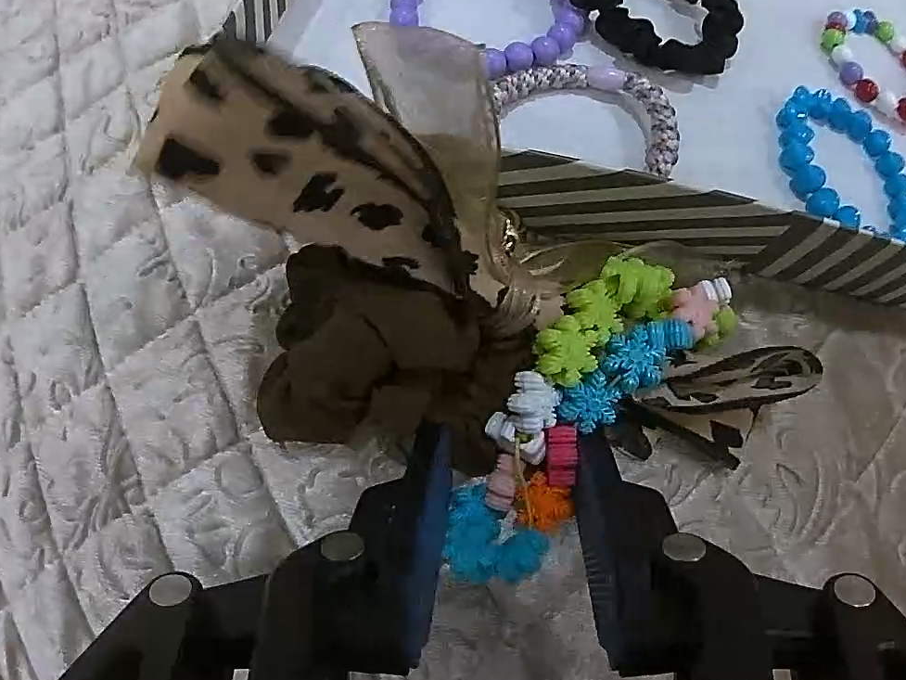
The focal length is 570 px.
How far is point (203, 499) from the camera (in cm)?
11.2
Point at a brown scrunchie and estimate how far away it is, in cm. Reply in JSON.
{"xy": [394, 354], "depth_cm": 10.4}
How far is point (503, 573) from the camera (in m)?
0.11
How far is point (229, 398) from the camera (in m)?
0.12
